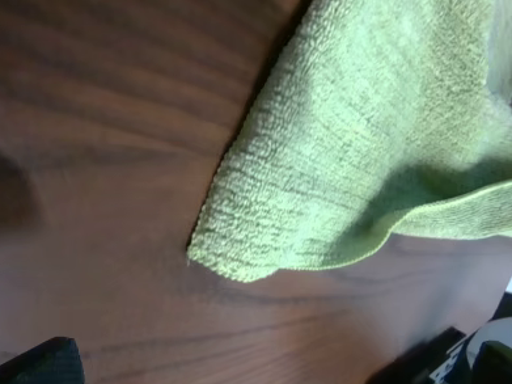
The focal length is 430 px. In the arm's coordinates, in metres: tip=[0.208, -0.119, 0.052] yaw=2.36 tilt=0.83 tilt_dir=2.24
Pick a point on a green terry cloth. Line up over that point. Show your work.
Green terry cloth: at (377, 151)
Where the gripper would land: (109, 240)
Offset right in the picture ≈ 0.144 m
Offset up in the picture ≈ -0.010 m (measured parallel to the ground, though from here the point appears above the landing spot)
Picture right, in the arm's axes = (cos(yaw), sin(yaw)) = (cos(2.36), sin(2.36)) = (-0.710, 0.704)
Picture up, in the arm's axes = (-sin(yaw), cos(yaw)) = (-0.704, -0.710)
Move = offset right × picture right + offset up × picture up = 0.144 × (-0.710, 0.704) + (-0.010) × (-0.704, -0.710) = (-0.095, 0.108) m
New position = tip + move = (0.208, -0.119) + (-0.095, 0.108) = (0.113, -0.011) m
Distance to move = √((-0.095)² + 0.108²) = 0.144 m
Lined up before moving (within 0.02 m)? 0.144 ≥ 0.02, so no
